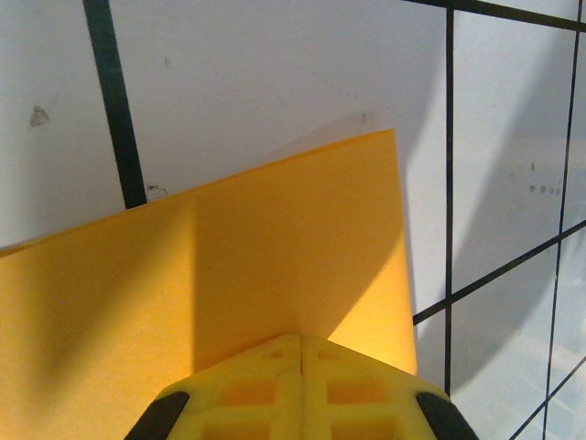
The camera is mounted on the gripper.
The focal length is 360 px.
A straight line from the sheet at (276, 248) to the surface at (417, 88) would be 6.6 cm long.
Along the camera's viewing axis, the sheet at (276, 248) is 8.3 cm out.
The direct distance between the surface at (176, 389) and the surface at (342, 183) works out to 5.9 cm.
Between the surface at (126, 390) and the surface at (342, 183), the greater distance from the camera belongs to the surface at (342, 183).
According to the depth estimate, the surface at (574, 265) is 20.5 cm from the camera.
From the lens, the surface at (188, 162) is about 7.1 cm away.
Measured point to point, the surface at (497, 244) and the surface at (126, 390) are 14.3 cm apart.
